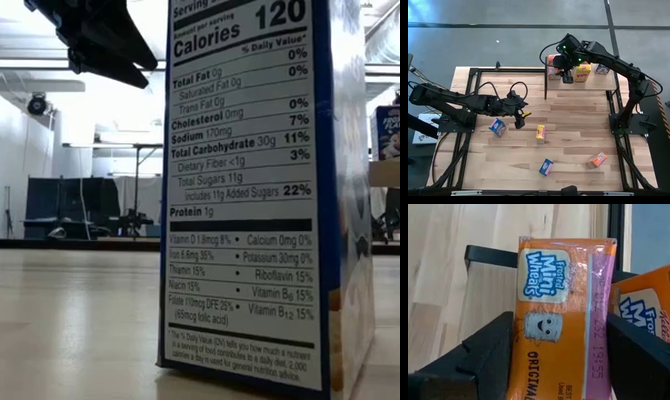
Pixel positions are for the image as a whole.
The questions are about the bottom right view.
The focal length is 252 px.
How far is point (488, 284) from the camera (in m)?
0.21
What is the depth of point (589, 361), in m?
0.09
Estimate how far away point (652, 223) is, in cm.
151.4
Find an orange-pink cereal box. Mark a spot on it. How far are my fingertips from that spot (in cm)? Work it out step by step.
Where the fingertips would meet: pixel (559, 320), depth ≈ 10.9 cm
Orange-pink cereal box: pixel (562, 324), depth ≈ 9.3 cm
Ahead = object depth - fingertip depth = 9.3 - 10.9 = -1.6 cm
Right of the fingertips ≈ -0.1 cm
Down from the fingertips ≈ -0.1 cm
Straight-line distance = √(ahead² + right² + down²) = √((-1.6)² + (-0.1)² + (-0.1)²) = 1.6 cm
